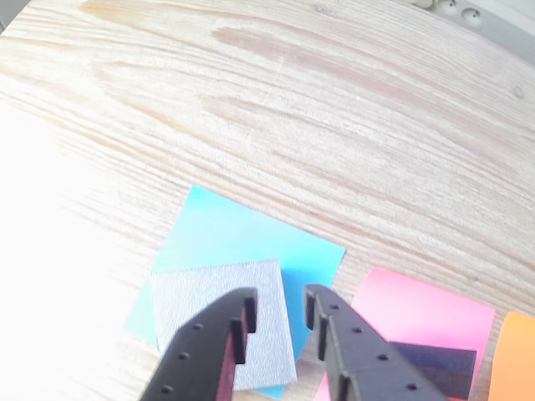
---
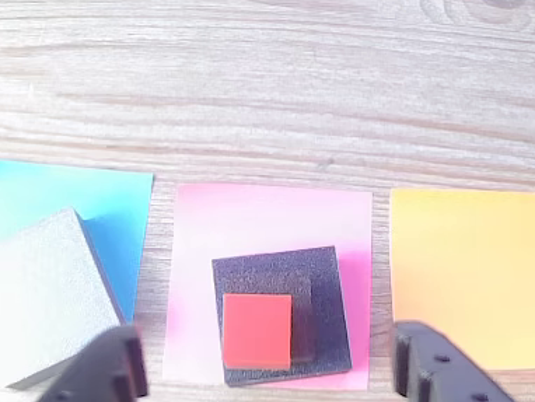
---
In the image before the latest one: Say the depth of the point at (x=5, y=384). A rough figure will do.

Looks like 24 cm.

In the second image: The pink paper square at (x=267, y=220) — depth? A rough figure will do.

The depth is 32 cm.

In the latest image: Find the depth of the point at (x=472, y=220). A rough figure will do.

I'd estimate 31 cm.

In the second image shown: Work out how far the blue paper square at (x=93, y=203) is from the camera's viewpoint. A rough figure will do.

Roughly 33 cm from the viewpoint.

